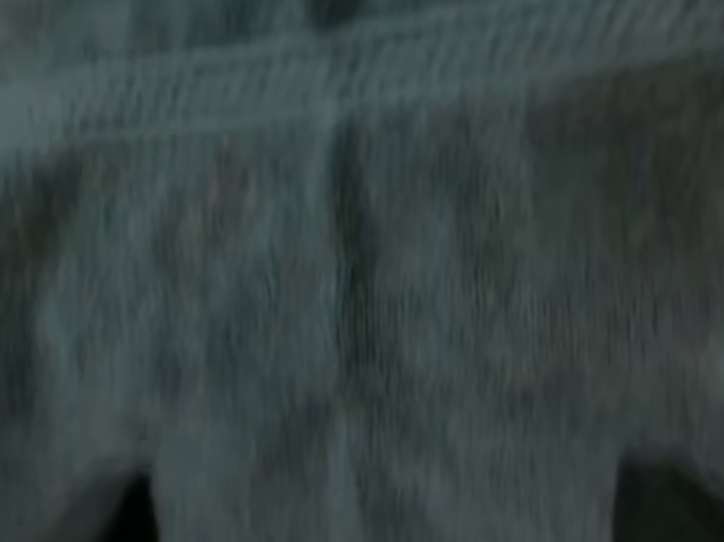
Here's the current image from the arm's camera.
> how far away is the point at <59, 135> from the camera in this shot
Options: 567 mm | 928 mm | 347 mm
347 mm
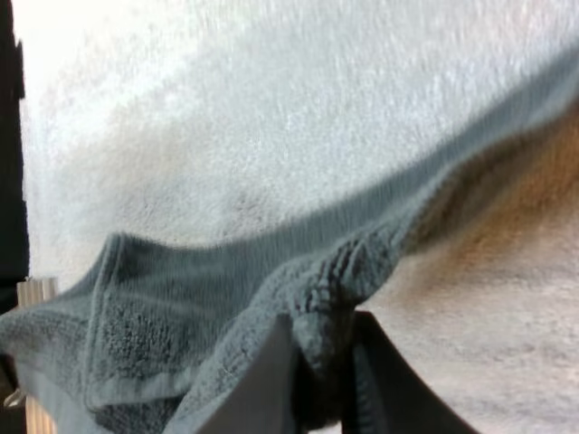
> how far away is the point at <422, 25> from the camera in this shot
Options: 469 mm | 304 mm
304 mm
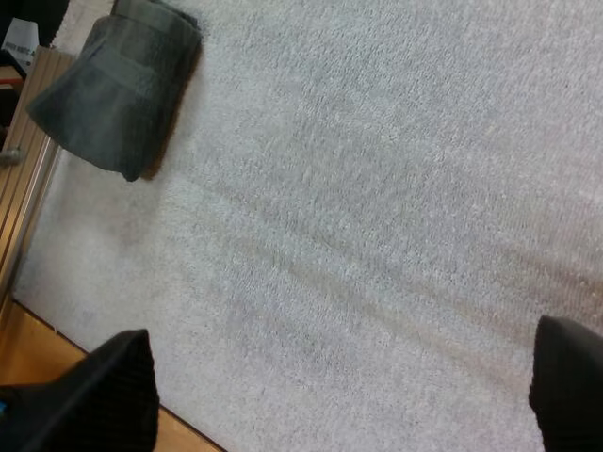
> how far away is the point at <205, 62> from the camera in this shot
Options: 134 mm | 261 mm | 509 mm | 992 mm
509 mm
